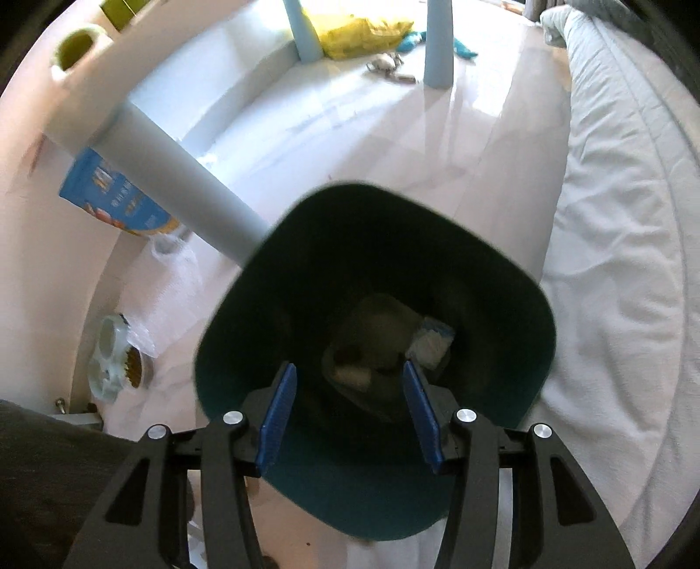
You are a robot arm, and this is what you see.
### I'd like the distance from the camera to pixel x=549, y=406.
11.8 centimetres

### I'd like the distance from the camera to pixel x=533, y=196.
43.5 centimetres

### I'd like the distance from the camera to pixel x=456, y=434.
6.8 centimetres

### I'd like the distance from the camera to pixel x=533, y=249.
41.5 centimetres

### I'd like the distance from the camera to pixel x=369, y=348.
41.2 centimetres

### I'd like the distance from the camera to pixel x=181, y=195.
19.1 centimetres

